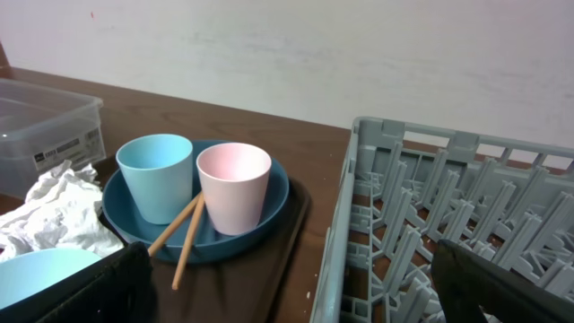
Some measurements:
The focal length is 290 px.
Question: Is the dark-blue dish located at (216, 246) inside 92 mm of the manipulator's finger tips? Yes or no?
Answer: no

Question: To center the gripper on the pink cup located at (234, 162), go left or right?
Answer: Left, that's it.

Question: which way to nudge the arm for the light-blue cup located at (154, 158), left or right
Answer: Confirmed: left.

